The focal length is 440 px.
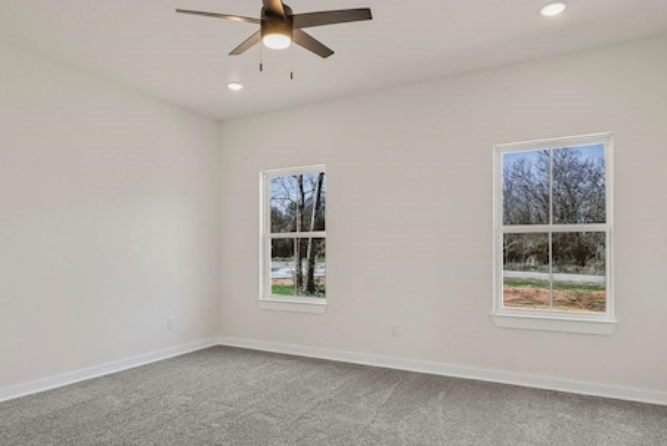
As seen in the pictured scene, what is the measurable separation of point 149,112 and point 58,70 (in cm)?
95

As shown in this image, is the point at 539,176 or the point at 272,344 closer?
the point at 539,176

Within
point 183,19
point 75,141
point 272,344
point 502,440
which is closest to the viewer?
point 502,440

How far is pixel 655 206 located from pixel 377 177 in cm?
227

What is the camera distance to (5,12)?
9.63ft

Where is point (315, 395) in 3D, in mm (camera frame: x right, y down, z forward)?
(-149, 1357, 3420)

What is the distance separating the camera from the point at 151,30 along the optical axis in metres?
3.21

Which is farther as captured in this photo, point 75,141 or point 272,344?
point 272,344

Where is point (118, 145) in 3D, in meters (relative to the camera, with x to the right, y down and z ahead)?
(-2.08, -0.74, 4.25)

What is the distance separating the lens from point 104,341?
13.2 ft

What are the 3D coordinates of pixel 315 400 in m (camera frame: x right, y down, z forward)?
(-0.14, 1.35, 3.28)

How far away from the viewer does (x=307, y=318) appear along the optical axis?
4778 millimetres

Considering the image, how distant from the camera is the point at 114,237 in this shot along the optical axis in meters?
4.17

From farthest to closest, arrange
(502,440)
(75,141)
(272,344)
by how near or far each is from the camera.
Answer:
(272,344) > (75,141) > (502,440)

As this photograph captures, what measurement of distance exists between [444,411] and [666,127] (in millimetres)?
2643

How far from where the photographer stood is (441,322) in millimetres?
4065

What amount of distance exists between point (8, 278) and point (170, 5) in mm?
2376

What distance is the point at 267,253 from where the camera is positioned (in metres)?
5.23

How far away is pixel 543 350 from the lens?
3666mm

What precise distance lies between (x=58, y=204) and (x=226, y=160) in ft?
6.89

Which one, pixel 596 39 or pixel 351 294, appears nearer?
pixel 596 39

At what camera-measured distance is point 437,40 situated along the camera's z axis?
3440 millimetres

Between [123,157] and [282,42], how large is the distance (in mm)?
2496
